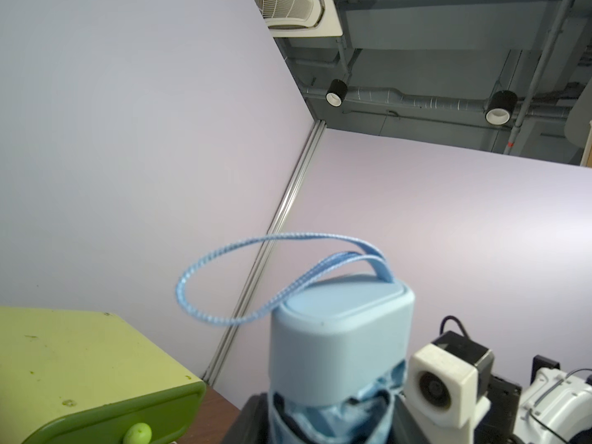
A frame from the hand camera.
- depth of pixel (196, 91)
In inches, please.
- 26.1 in
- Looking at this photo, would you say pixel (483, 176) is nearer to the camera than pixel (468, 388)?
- no
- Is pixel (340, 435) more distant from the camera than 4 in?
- no
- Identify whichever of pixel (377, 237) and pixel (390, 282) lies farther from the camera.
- pixel (377, 237)
